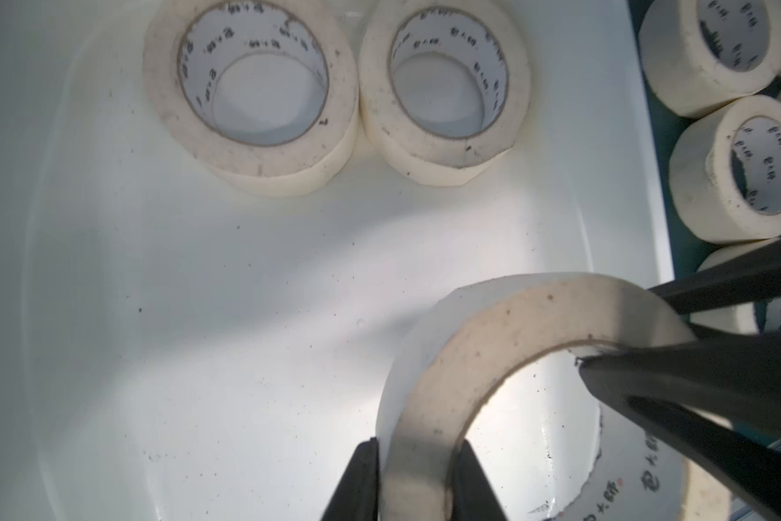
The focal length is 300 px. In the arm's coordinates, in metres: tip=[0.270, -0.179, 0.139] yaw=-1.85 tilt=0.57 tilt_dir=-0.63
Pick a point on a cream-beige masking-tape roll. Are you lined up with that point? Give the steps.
Cream-beige masking-tape roll: at (509, 319)
Where the gripper would land: (421, 434)
Offset right in the image: about 0.015 m
Offset up in the image: about 0.037 m
Image right, in the arm's axes = (cos(yaw), sin(yaw)) = (cos(-1.85), sin(-1.85)) = (-0.276, -0.961)
Image up, in the arm's axes = (-sin(yaw), cos(yaw)) = (0.961, -0.276)
Move = offset right * image right + offset up * image up = 0.015 * (-0.276, -0.961) + 0.037 * (0.961, -0.276) = (0.031, -0.025) m
New position = tip + move = (0.270, -0.179) + (0.031, -0.025) = (0.301, -0.204) m
Length of the move = sqrt(0.031^2 + (-0.025)^2) = 0.040 m
Lined up (within 0.02 m)? 0.040 >= 0.02, so no
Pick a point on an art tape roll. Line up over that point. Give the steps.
Art tape roll: at (210, 27)
Where the gripper would land: (421, 434)
Offset right in the image: about -0.105 m
Offset up in the image: about 0.185 m
Image right, in the arm's axes = (cos(yaw), sin(yaw)) = (cos(-1.85), sin(-1.85)) = (-0.276, -0.961)
Image up, in the arm's axes = (-sin(yaw), cos(yaw)) = (0.961, -0.276)
Move = offset right * image right + offset up * image up = -0.105 * (-0.276, -0.961) + 0.185 * (0.961, -0.276) = (0.207, 0.050) m
New position = tip + move = (0.270, -0.179) + (0.207, 0.050) = (0.477, -0.129) m
Length of the move = sqrt(0.207^2 + 0.050^2) = 0.213 m
Lined up before moving (within 0.02 m)? 0.213 >= 0.02, so no
